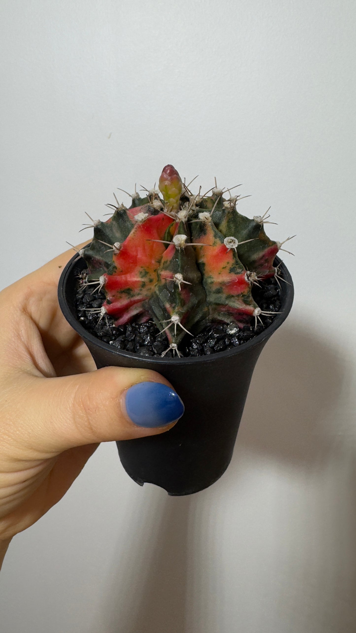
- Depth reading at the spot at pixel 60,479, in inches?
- Measured from the camera, the spot at pixel 60,479 is 7.8 inches away.
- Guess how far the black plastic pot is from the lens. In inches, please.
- The black plastic pot sits 5.6 inches from the camera.
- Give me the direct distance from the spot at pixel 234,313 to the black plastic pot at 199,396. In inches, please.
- The direct distance between the spot at pixel 234,313 and the black plastic pot at 199,396 works out to 0.9 inches.
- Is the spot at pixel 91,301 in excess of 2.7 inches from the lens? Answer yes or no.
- yes
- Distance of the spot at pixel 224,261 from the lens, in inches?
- The distance from the camera to the spot at pixel 224,261 is 5.1 inches.
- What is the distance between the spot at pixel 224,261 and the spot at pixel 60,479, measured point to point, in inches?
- The segment joining the spot at pixel 224,261 and the spot at pixel 60,479 has a length of 4.2 inches.
